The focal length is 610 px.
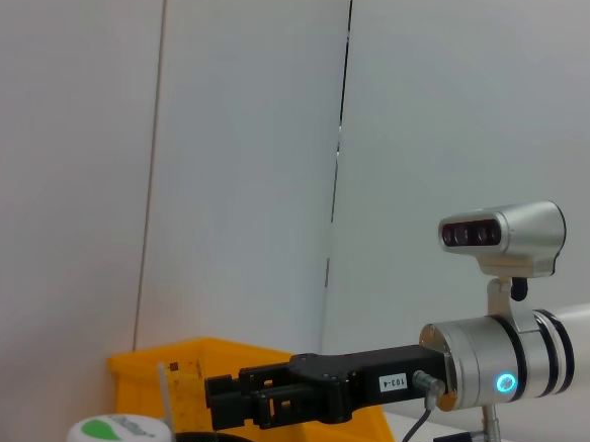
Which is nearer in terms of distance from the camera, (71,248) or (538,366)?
(538,366)

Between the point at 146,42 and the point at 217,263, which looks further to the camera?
the point at 217,263

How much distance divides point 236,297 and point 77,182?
0.271 meters

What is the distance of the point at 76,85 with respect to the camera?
48.0cm

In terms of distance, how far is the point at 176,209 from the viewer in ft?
1.968

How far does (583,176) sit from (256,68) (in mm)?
429

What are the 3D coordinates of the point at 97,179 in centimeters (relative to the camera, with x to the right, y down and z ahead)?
(-16.1, -3.4, 50.8)

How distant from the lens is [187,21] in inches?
23.20

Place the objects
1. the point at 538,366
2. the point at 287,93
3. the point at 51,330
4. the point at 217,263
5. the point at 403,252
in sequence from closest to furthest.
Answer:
the point at 538,366 < the point at 51,330 < the point at 217,263 < the point at 287,93 < the point at 403,252

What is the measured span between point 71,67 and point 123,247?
0.517ft

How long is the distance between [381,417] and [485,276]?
33.8cm

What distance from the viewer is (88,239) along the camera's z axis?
1.659ft

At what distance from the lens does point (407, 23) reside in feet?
2.860

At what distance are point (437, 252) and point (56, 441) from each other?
21.46 inches

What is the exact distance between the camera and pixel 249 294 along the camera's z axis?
736mm

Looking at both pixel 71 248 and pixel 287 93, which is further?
pixel 287 93

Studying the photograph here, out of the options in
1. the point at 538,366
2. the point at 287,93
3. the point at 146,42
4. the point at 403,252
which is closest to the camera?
the point at 538,366

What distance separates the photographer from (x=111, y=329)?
538mm

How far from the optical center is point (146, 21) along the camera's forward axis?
21.29 inches

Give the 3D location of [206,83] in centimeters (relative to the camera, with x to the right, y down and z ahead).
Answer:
(-8.9, -13.9, 62.4)

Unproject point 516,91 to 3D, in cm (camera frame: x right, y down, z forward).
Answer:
(29.0, -17.0, 81.0)

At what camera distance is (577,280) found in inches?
30.69

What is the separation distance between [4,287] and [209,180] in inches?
9.84
